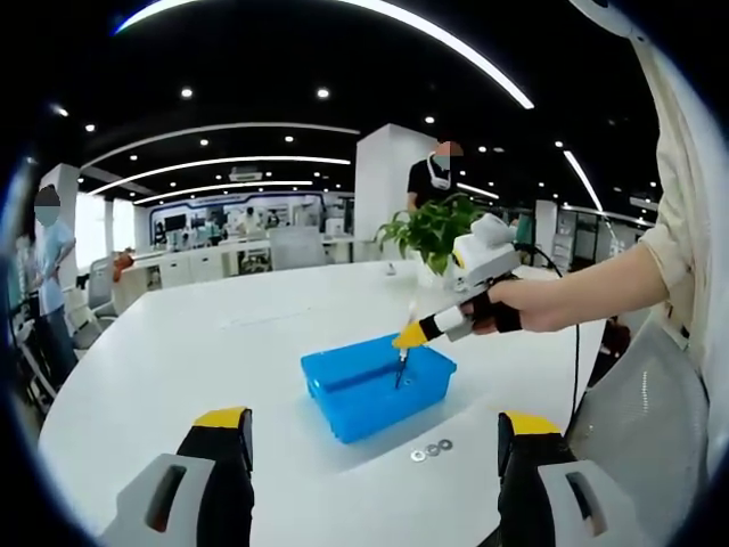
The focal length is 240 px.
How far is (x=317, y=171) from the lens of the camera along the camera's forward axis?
4.678 meters

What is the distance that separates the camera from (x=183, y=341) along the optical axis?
38.7 centimetres

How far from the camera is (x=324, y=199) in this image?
16.090 ft

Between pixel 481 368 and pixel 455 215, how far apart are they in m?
0.496

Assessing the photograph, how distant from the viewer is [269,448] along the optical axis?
20.1cm

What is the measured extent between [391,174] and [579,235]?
15.283 ft

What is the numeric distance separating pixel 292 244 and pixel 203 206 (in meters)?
4.297

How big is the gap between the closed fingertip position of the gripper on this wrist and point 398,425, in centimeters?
16.4

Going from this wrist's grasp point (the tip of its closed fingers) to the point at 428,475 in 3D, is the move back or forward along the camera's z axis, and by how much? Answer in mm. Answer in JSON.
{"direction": "forward", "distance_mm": 65}

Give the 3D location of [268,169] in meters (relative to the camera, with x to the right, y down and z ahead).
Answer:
(-2.402, -2.804, 4.364)

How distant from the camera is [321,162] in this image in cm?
459.4

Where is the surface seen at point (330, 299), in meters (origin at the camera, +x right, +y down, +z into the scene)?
(-0.135, 0.008, 0.689)

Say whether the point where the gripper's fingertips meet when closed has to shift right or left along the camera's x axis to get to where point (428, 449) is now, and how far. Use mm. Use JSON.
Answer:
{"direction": "right", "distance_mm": 51}

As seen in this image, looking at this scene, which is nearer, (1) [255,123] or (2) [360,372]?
(2) [360,372]

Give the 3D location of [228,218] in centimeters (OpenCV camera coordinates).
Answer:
(-323.5, -170.2, 429.9)

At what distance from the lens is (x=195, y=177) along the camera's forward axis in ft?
12.354

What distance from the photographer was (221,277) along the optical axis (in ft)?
7.211

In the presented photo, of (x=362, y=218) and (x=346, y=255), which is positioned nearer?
(x=362, y=218)

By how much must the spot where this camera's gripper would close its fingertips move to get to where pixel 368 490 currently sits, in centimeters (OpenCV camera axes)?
(-1.2, 11.7, 5.0)

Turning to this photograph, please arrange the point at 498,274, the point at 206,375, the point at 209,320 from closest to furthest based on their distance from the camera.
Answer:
the point at 498,274
the point at 206,375
the point at 209,320

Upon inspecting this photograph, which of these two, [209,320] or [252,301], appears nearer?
[209,320]

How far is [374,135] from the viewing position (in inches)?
118.94

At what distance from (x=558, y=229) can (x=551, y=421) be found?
6.162 meters

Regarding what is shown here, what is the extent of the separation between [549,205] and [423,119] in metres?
3.948

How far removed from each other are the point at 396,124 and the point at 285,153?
2.520m

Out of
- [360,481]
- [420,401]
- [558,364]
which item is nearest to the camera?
[360,481]

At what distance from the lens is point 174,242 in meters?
3.820
